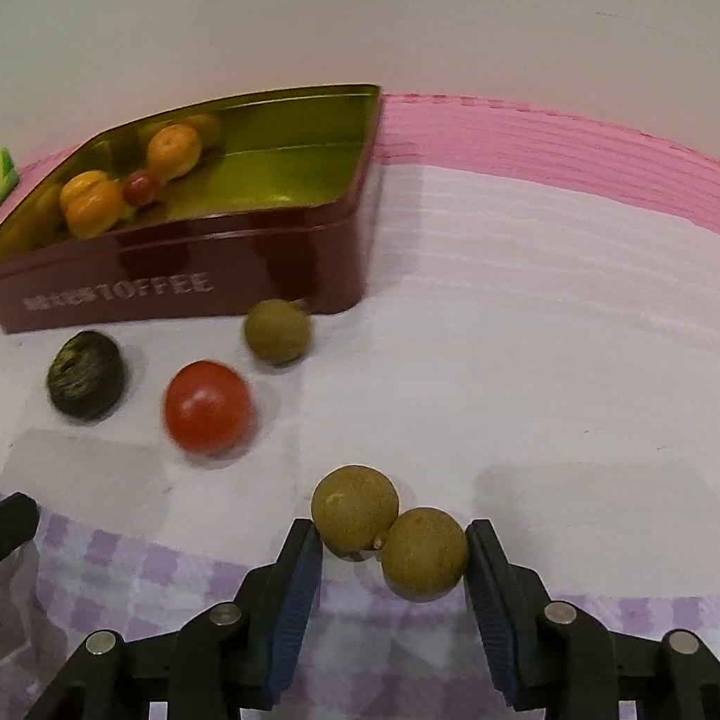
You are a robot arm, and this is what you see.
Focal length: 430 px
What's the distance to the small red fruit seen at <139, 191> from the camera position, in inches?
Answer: 8.6 in.
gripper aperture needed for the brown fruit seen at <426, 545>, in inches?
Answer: 0.9 in.
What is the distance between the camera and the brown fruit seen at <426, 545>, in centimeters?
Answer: 10.6 cm.
